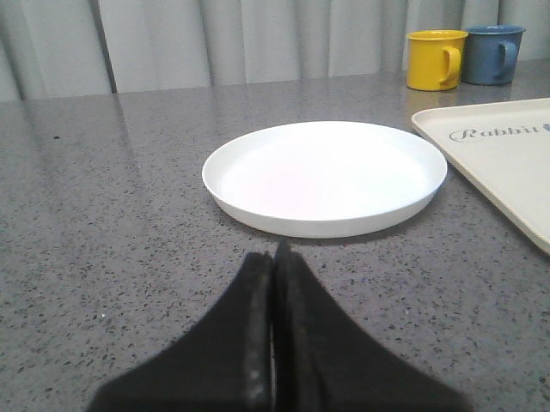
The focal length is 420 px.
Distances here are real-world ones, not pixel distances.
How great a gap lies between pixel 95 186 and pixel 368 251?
243mm

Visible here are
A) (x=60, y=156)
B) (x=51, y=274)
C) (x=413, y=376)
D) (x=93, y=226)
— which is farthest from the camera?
(x=60, y=156)

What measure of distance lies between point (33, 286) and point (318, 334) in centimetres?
22.7

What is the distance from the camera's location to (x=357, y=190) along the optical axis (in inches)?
12.64

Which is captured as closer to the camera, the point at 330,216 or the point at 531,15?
the point at 330,216

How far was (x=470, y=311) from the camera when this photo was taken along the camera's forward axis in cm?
20.4

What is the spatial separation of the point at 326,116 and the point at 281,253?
405 mm

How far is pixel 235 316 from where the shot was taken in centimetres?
8.3

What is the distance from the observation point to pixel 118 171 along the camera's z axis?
0.395 metres

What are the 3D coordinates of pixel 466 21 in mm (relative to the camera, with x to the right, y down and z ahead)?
(299, -259, 667)

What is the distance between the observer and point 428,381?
0.063 metres

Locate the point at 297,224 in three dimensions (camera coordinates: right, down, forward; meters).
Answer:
(0.013, 0.023, 0.254)

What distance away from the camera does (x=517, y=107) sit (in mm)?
441

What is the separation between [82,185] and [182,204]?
10.9 centimetres

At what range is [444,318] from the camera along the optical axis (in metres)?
0.201

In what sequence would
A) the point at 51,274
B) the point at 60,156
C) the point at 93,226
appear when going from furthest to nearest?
the point at 60,156 > the point at 93,226 > the point at 51,274

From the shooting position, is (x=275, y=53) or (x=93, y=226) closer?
(x=93, y=226)

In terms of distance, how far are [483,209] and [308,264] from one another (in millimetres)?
132

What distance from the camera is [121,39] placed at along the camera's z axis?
651 millimetres

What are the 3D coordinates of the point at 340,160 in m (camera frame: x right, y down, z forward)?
(0.058, -0.024, 0.376)

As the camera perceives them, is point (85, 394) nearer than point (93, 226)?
Yes

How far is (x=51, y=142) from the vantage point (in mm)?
486
